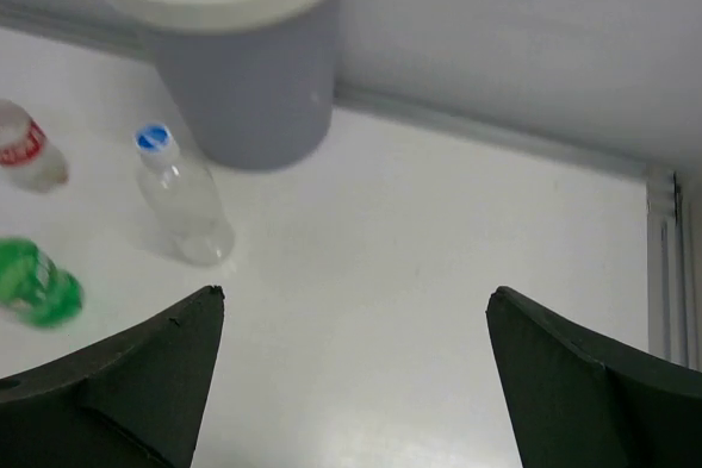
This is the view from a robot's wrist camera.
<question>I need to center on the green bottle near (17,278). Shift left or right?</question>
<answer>The green bottle near (17,278)? left.</answer>
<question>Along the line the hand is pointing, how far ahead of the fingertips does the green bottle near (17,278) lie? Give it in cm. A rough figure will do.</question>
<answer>Around 16 centimetres to go.</answer>
